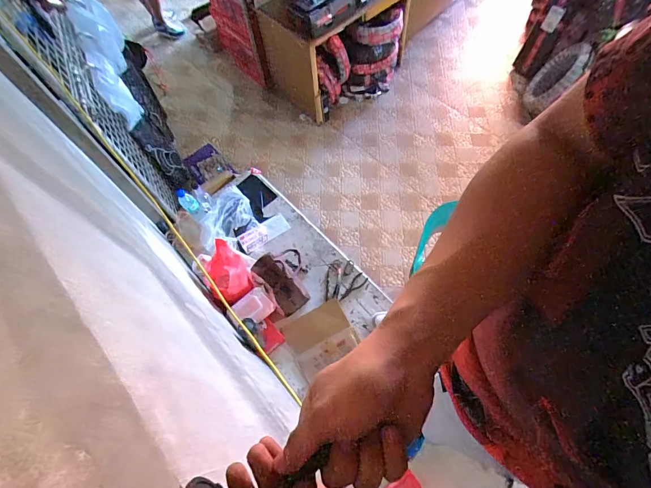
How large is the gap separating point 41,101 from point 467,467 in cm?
162.5

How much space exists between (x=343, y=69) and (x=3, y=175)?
2.212 meters

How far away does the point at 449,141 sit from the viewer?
242.9 centimetres

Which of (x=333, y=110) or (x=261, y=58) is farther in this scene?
(x=333, y=110)

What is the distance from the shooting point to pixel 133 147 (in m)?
1.700

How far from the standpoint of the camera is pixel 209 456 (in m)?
0.314

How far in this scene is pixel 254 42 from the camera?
1916 mm

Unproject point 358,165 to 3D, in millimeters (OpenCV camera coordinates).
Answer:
(216, -502, 2294)

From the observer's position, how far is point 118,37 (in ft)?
5.377

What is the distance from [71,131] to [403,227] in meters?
1.689

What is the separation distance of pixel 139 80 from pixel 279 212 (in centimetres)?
101.0

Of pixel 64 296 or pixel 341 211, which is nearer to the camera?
pixel 64 296

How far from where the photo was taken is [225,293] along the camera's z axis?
1195 millimetres

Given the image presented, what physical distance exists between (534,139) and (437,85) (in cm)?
261.2

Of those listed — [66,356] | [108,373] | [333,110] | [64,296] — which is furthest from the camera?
[333,110]

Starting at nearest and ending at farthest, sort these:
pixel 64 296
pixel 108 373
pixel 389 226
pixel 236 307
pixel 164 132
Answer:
pixel 108 373
pixel 64 296
pixel 236 307
pixel 164 132
pixel 389 226

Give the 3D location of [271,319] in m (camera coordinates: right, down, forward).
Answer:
(-0.192, 0.270, 1.275)

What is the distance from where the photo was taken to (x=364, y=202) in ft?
7.362

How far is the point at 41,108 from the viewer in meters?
0.948

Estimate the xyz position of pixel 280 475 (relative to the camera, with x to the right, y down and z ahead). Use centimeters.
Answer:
(-3.3, 16.7, 25.7)

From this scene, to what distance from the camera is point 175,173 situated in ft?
6.396

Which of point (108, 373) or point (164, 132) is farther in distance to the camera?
point (164, 132)

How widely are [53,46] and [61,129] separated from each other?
490mm
